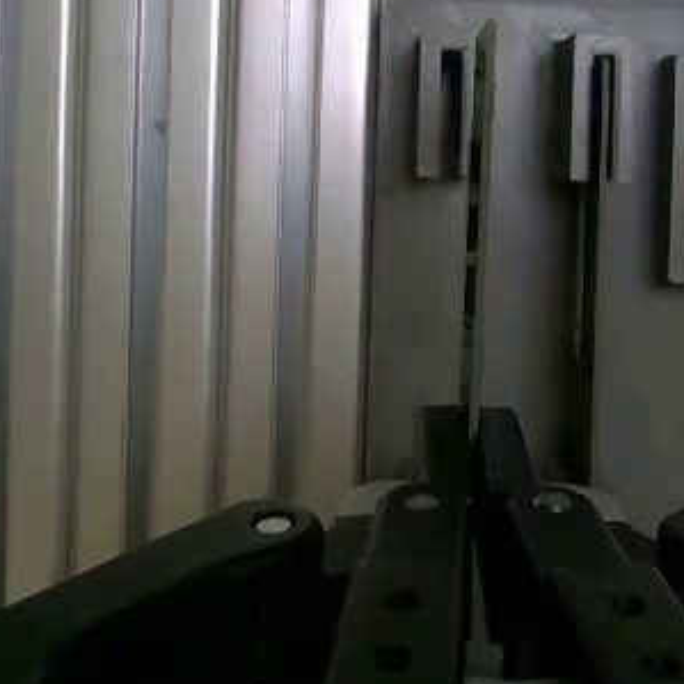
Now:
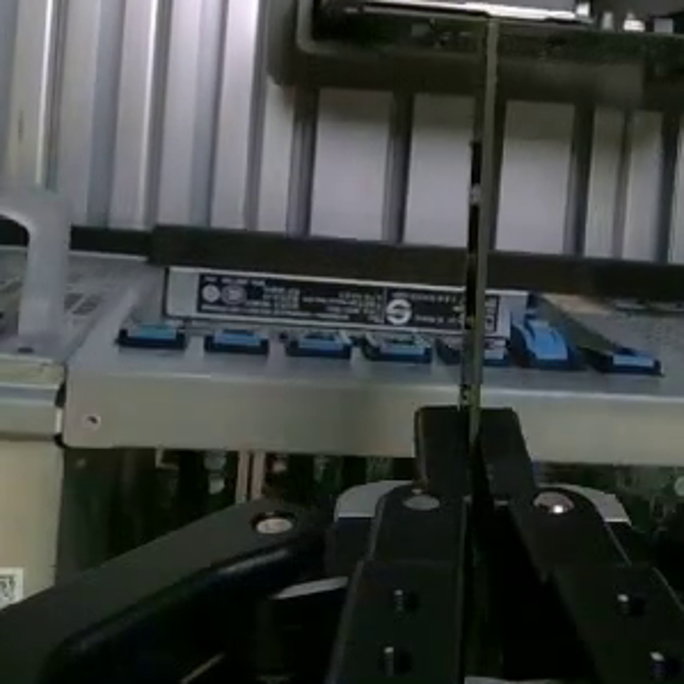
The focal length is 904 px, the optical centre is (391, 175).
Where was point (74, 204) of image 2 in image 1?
out of view
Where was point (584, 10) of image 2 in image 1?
out of view
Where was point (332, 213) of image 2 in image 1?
out of view
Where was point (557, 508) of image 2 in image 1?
on the gripper
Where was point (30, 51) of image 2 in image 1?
out of view
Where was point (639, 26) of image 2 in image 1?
out of view
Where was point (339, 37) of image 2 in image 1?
out of view
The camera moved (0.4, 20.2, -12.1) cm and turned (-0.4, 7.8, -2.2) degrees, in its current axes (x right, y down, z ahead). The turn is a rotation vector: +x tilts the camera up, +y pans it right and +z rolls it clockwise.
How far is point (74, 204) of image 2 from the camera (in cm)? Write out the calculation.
Match in image 1: out of view, so can't triangulate
Depth by eye ~ 35.4 cm
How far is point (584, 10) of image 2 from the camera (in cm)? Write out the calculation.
Match in image 1: out of view, so can't triangulate
Depth by eye ~ 30.6 cm
